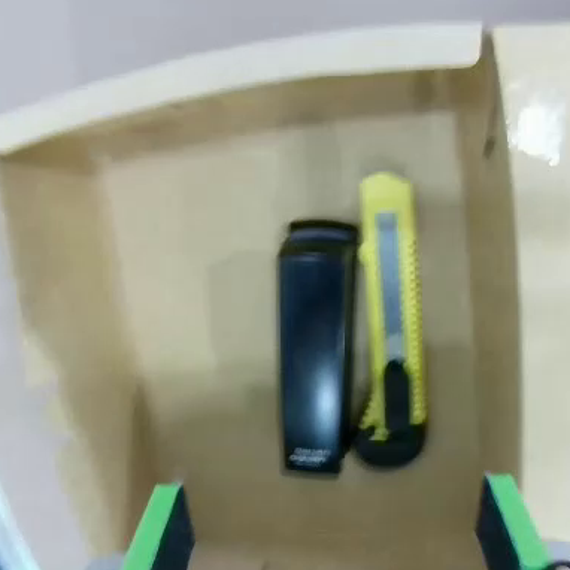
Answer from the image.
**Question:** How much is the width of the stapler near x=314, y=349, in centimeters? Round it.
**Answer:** 3

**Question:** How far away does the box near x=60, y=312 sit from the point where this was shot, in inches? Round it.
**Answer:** 9

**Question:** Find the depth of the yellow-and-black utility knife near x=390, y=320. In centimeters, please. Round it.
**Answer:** 25

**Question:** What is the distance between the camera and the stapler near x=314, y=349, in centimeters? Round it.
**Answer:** 23

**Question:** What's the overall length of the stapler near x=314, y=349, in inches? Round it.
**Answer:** 5

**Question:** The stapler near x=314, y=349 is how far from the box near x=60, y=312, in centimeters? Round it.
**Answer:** 12

